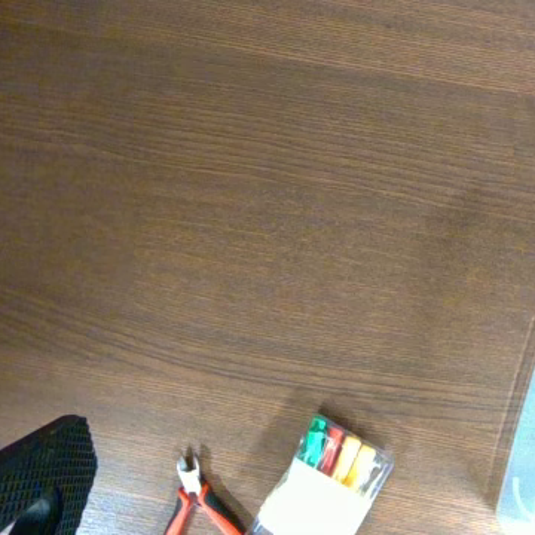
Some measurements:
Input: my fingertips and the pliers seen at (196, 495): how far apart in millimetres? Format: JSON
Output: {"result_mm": 329}
